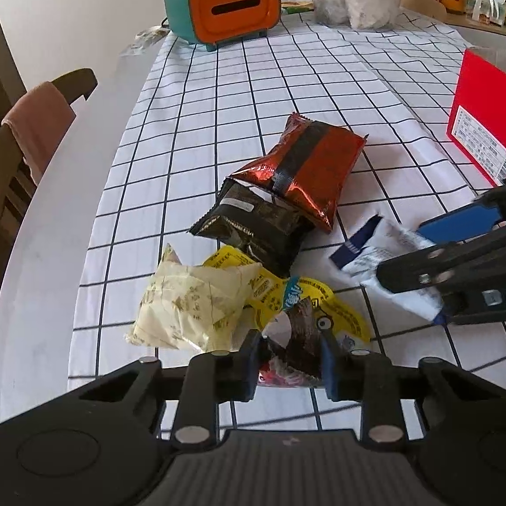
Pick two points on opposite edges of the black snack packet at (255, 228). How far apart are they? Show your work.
Real size ≈ 6.5 cm
Endpoints: (213, 207), (299, 250)
Size in the image = sqrt((299 - 213)^2 + (250 - 207)^2) = 96 px
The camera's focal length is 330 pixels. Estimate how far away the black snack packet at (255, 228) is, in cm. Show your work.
Distance from the camera = focal length * real size / size in the image = 330 * 6.5 / 96 = 22.3 cm
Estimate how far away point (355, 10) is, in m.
0.52
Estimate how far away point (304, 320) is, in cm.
14.7
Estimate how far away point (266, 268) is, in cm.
21.4
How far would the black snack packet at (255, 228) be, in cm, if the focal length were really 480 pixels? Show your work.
Distance from the camera = focal length * real size / size in the image = 480 * 6.5 / 96 = 32.5 cm
